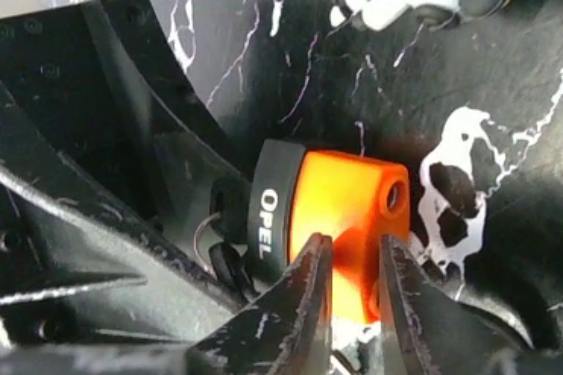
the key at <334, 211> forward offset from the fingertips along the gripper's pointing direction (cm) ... 0.6
